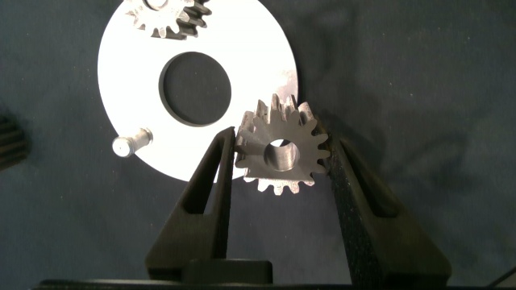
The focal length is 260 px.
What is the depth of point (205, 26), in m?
0.163
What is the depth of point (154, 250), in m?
0.068
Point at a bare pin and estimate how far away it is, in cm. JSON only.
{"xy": [129, 145], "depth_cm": 16.6}
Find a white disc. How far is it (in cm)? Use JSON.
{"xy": [258, 56], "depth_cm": 16.6}
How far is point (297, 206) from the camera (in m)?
0.205
